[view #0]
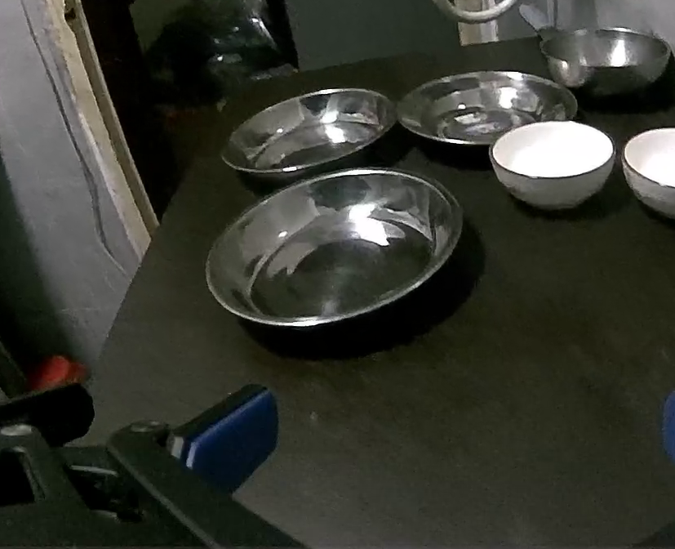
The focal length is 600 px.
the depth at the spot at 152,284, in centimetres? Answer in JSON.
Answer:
{"estimate_cm": 44.6}
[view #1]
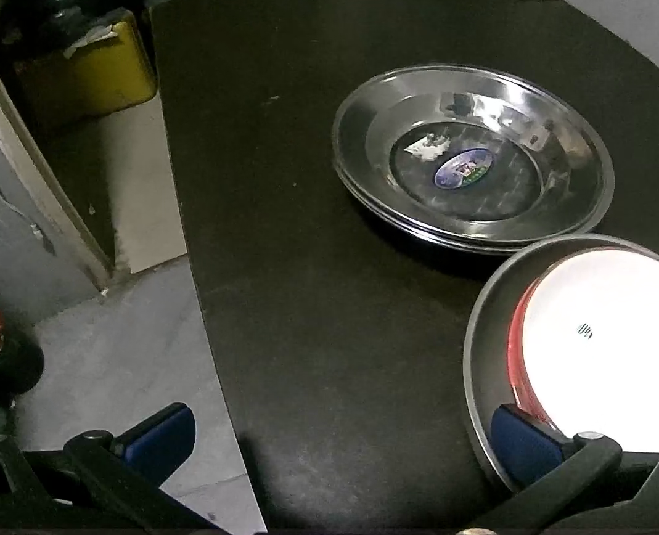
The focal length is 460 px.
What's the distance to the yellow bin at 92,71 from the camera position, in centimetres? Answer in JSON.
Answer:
{"estimate_cm": 141.5}
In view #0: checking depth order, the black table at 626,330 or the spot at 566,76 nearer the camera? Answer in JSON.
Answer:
{"estimate": "black table at 626,330"}
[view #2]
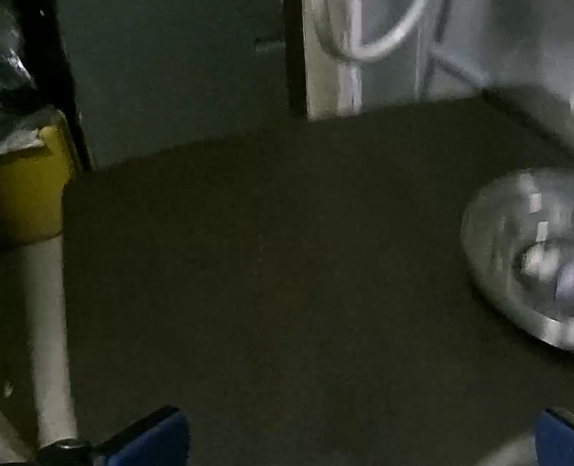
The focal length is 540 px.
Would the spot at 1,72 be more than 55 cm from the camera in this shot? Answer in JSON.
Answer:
{"estimate": true}
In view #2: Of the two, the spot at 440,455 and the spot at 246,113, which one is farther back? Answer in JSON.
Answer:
{"estimate": "spot at 246,113"}
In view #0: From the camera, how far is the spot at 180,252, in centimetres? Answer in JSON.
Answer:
{"estimate_cm": 47.0}
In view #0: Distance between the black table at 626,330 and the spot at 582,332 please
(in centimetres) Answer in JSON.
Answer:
{"estimate_cm": 2.4}
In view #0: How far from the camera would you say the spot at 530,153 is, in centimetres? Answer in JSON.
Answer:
{"estimate_cm": 41.3}
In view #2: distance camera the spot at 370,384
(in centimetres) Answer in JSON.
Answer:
{"estimate_cm": 24.8}
